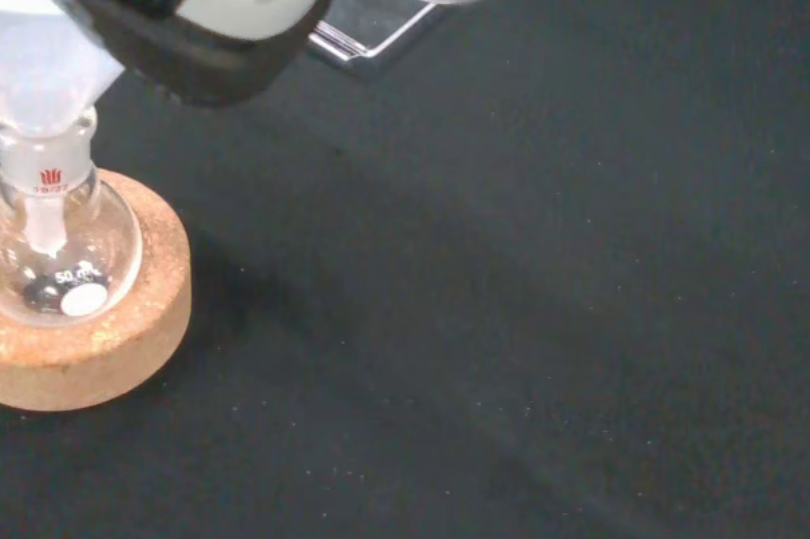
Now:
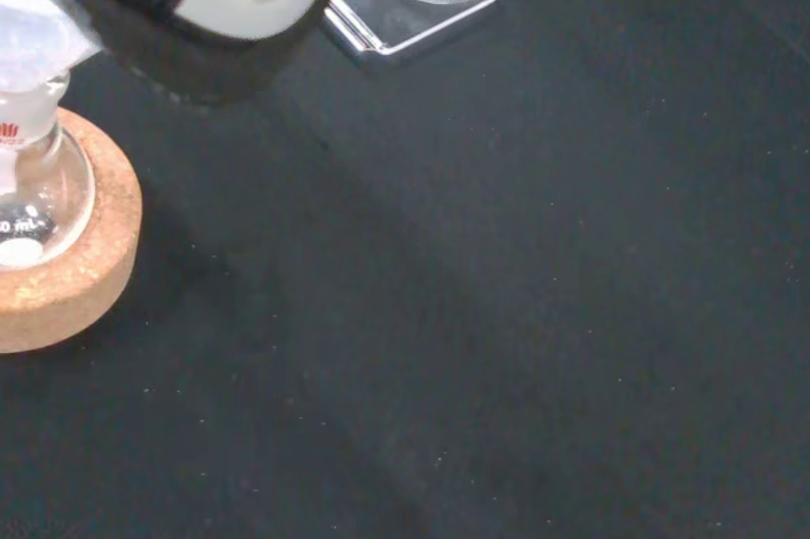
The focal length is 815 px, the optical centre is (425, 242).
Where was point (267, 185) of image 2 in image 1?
[293, 199]
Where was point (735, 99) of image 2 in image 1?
[711, 20]
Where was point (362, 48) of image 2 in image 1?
[346, 57]
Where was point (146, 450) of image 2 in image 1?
[248, 462]
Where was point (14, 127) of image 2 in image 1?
[56, 173]
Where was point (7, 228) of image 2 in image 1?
[70, 276]
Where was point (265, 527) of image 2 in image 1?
[380, 508]
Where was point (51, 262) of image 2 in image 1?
[117, 305]
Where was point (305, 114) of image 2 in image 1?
[311, 128]
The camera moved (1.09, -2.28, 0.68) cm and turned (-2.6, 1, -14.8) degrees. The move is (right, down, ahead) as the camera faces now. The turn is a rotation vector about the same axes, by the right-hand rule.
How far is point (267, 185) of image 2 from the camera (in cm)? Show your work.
In image 1: (293, 199)
Lens distortion: small
Without the rotation = (293, 199) rotated by (2.6, -1, 14.8) degrees = (298, 128)
Shift in y = 128 - 185 = -57 px
Pixels from centre = 128 - 242 = -114 px
Depth = (focal length · move down - pixels from centre · move ahead) / shift = (815 · (-2.28) - (-114) · 0.68) / (-57) = (-1858.2 - (-77.52)) / (-57) = -1780.68 / (-57) = 31.2 cm
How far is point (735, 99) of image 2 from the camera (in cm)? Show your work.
In image 1: (711, 20)
Lens distortion: small
Without the rotation = (711, 20) rotated by (2.6, -1, 14.8) degrees = (750, 61)
Shift in y = 61 - 99 = -38 px
Pixels from centre = 61 - 242 = -181 px
Depth = (focal length · move down - pixels from centre · move ahead) / shift = (815 · (-2.28) - (-181) · 0.68) / (-38) = (-1858.2 - (-123.08)) / (-38) = -1735.12 / (-38) = 45.7 cm
